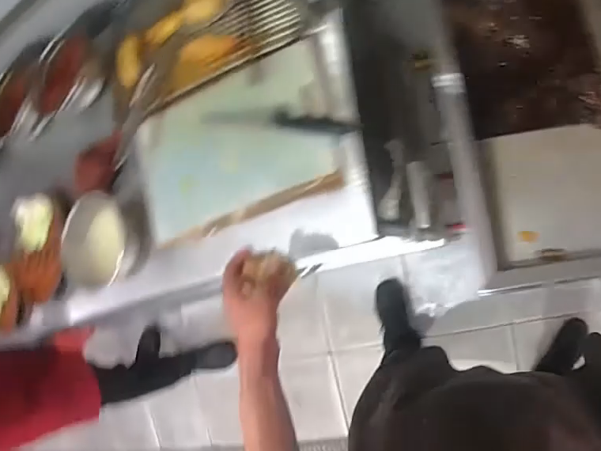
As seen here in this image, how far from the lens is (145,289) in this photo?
34.84 inches

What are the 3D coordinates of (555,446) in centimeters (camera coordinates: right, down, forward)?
(17.2, 15.0, 27.5)

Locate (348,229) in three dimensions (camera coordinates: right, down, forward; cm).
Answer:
(6.9, 0.7, 70.1)

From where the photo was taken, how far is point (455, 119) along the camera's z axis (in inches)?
25.00

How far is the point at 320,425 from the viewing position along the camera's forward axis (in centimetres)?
159.6

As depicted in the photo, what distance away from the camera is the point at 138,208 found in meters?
0.858

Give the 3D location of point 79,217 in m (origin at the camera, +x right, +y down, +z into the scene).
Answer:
(-0.440, -0.039, 0.894)

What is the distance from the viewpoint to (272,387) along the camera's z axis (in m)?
0.509

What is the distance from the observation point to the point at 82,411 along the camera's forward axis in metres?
1.399

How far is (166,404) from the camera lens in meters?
1.831

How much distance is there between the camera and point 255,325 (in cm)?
54.3

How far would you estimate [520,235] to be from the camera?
659 millimetres
